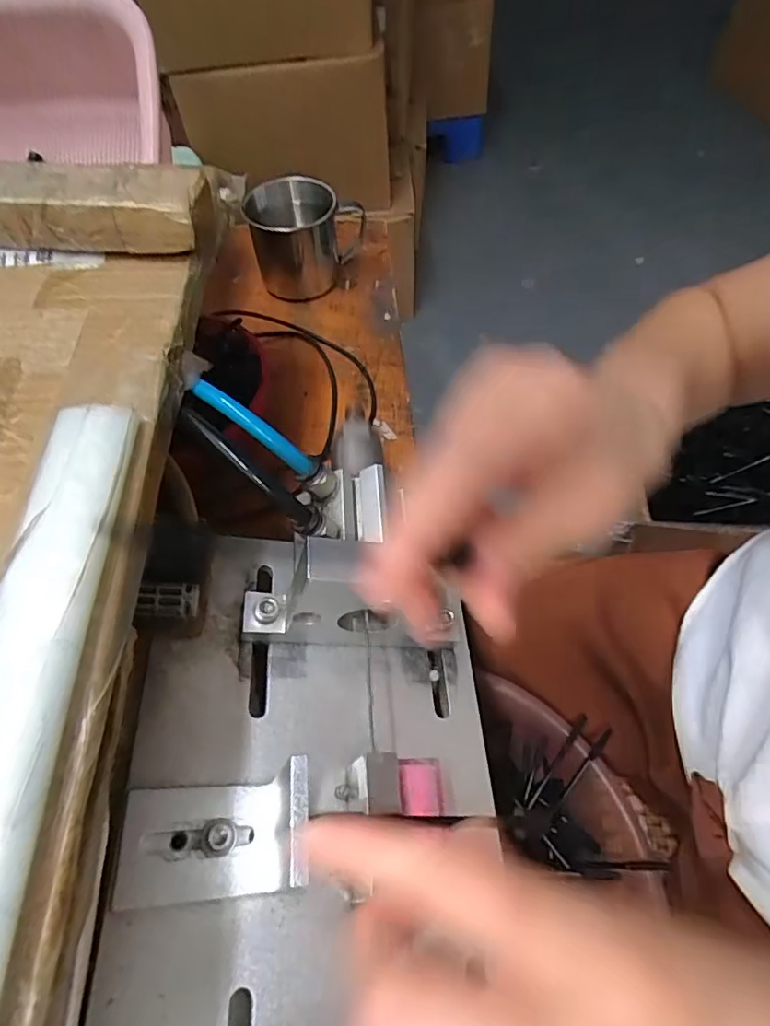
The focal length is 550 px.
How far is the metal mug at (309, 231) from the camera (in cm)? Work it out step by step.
Endpoints: (302, 175), (302, 302)
Actual span ≈ 10.5 cm
Span in the image = 302 - 175 = 127 px
Depth = focal length · actual span / span in the image = 550 · 10.5 / 127 = 45.5 cm
